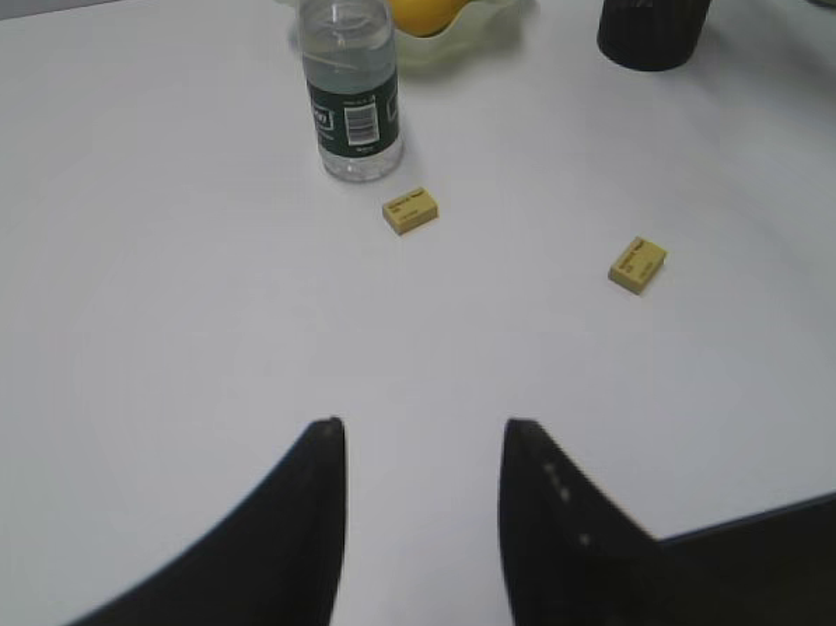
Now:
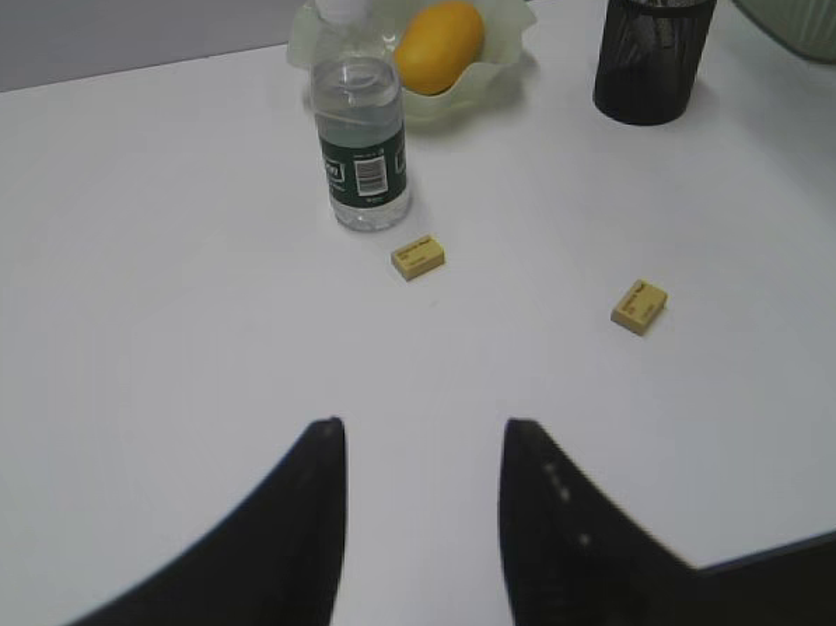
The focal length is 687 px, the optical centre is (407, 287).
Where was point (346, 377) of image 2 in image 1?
[335, 335]
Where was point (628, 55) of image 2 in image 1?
out of view
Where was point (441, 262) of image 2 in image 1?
[434, 216]
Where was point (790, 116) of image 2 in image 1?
[800, 64]
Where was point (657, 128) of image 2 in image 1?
[662, 73]
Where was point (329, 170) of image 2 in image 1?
[318, 117]
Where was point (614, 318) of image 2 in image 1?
[611, 276]
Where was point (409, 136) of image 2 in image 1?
[402, 81]
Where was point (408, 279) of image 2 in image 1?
[399, 233]
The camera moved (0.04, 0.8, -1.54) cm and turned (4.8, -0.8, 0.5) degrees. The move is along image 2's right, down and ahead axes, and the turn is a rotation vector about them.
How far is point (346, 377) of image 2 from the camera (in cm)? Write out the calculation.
In image 1: (335, 335)
Lens distortion: small
Corrected for the turn = (335, 335) rotated by (-4.8, 0.8, -0.5) degrees = (345, 394)
Shift in y = 394 - 377 = 17 px
Pixels from centre = 394 - 287 = 107 px
Depth = (focal length · move down - pixels from centre · move ahead) / shift = (687 · 0.8 - 107 · (-1.54)) / 17 = (549.6 - (-164.78)) / 17 = 714.38 / 17 = 42.0 cm
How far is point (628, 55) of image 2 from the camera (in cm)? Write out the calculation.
In image 1: out of view, so can't triangulate
Depth ≈ 53.6 cm
